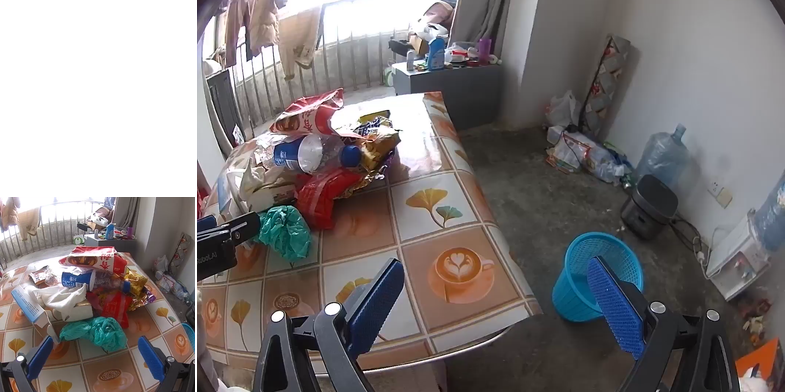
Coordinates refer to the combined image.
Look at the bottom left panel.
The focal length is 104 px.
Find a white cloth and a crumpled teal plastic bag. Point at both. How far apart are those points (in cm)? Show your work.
White cloth: at (67, 298), depth ≈ 17.8 cm
Crumpled teal plastic bag: at (99, 332), depth ≈ 16.9 cm
Gap across the image ≈ 8.0 cm
Depth gap = 17.8 - 16.9 = 0.9 cm
Straight-line distance = √(gap across the image² + depth gap²) = √(8.0² + 0.9²) = 8.1 cm
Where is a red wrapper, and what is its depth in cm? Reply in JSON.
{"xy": [115, 307], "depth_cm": 22.0}
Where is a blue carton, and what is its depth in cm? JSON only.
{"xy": [28, 304], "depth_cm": 17.5}
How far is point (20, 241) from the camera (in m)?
1.43
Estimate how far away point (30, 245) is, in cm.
161.5
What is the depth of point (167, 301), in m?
0.29
